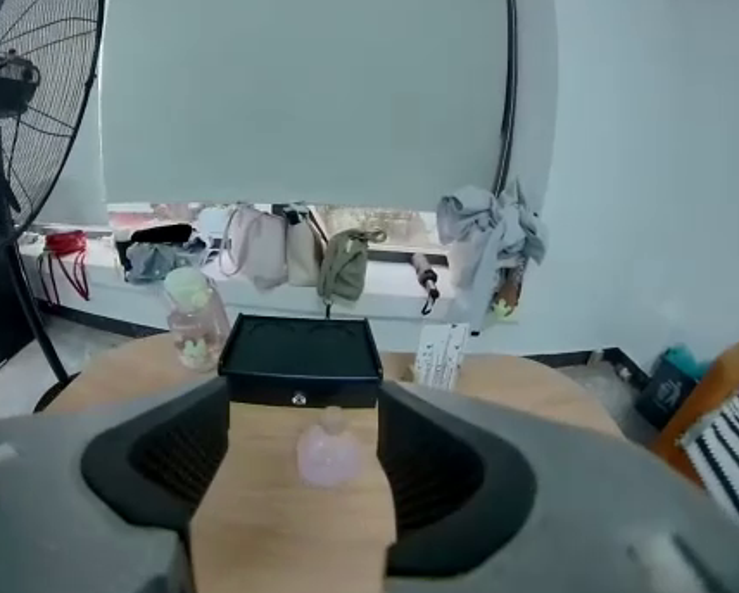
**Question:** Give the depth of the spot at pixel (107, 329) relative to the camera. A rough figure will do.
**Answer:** Roughly 869 mm

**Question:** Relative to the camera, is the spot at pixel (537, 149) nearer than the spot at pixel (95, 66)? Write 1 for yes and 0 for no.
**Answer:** 0

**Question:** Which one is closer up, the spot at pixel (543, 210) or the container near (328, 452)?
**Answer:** The container near (328, 452)

